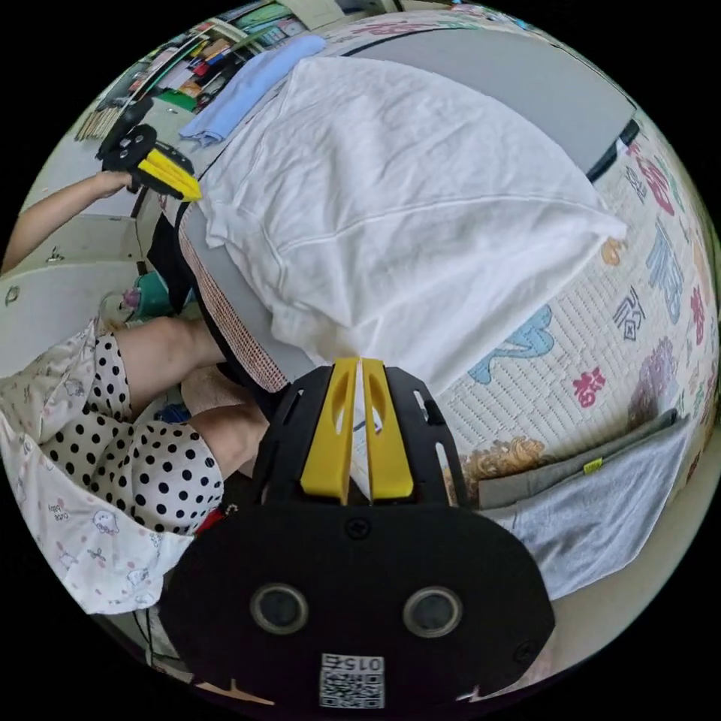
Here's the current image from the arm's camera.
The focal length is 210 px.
Operator: Tell me the distance from the camera to the spot at (x=359, y=331).
Robot: about 19.5 cm
Operator: If I'm looking through this camera, how far away is the spot at (x=326, y=242)?
Robot: about 18.8 cm
Operator: hey which is further back, the spot at (x=319, y=222) or the spot at (x=417, y=188)
Robot: the spot at (x=319, y=222)
Operator: how far away is the spot at (x=389, y=260) from the camera in this shot
Robot: about 17.7 cm
Operator: i need the depth for the spot at (x=417, y=242)
Robot: about 16.7 cm
Operator: Find the distance between the spot at (x=318, y=224) and the camera.
Robot: about 18.5 cm
Operator: distance from the spot at (x=389, y=260) to the spot at (x=417, y=188)?
Robot: about 8.1 cm
